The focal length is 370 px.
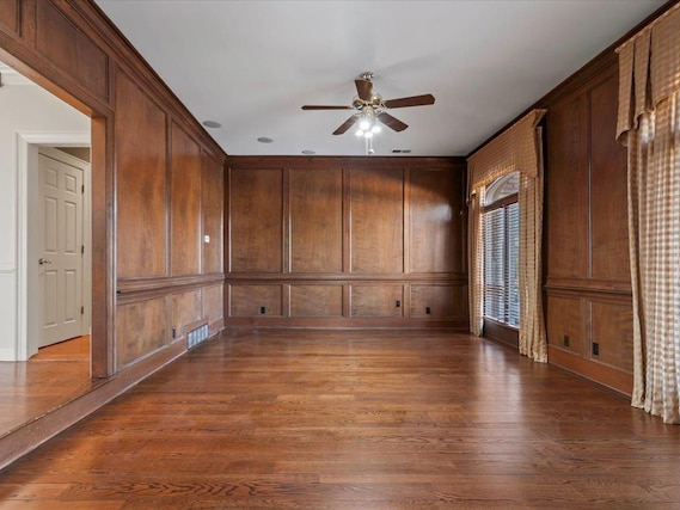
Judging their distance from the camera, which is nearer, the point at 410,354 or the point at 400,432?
the point at 400,432

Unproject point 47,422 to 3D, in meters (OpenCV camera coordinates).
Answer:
(-1.73, 0.99, 2.09)

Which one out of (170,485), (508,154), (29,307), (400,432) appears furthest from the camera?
(508,154)

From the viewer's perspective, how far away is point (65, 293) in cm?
429

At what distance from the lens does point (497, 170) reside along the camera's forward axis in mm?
4856

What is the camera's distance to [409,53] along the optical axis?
9.93ft

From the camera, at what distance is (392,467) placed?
6.24 ft

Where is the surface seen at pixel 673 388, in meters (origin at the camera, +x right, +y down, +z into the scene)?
(2.15, 0.87, 2.47)

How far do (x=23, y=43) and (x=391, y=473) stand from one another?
301 centimetres

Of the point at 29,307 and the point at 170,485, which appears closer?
the point at 170,485

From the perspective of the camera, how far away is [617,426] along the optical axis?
2.42m

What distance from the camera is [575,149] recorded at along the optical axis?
143 inches

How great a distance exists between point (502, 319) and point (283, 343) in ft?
9.87

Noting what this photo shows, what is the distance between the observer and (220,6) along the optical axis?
244 cm

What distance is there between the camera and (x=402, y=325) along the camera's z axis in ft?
19.8

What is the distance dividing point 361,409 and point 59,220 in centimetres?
410

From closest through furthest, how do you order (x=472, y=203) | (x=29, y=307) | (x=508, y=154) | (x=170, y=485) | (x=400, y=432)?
(x=170, y=485), (x=400, y=432), (x=29, y=307), (x=508, y=154), (x=472, y=203)

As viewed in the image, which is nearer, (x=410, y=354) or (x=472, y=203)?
(x=410, y=354)

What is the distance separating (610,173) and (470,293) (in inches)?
116

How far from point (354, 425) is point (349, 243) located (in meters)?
3.90

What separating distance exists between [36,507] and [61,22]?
8.88 feet

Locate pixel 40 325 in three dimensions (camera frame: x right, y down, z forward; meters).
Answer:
(-3.26, 0.77, 3.84)

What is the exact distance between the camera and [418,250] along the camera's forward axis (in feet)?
20.0
